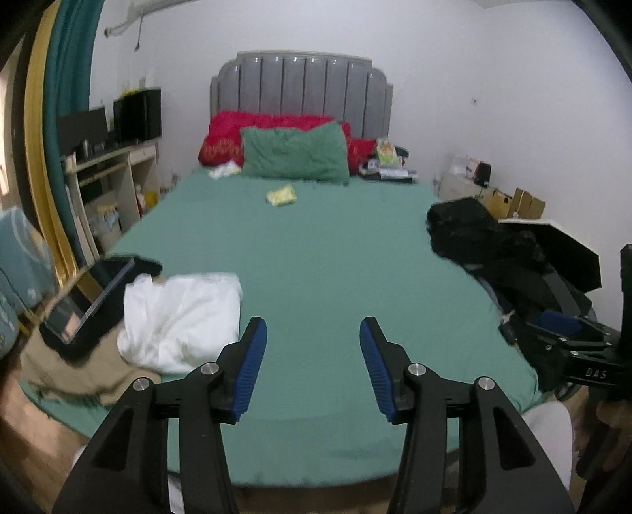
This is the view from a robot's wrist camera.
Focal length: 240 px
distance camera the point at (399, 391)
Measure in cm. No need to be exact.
Estimated at 7 cm.
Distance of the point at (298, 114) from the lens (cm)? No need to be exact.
It's about 167 cm away.
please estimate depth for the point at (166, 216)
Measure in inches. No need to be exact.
Maybe 33 in.
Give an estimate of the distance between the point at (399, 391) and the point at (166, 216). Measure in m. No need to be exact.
Close to 1.02 m.
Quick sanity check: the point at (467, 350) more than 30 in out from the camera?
No.
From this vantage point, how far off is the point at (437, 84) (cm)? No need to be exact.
158 cm.
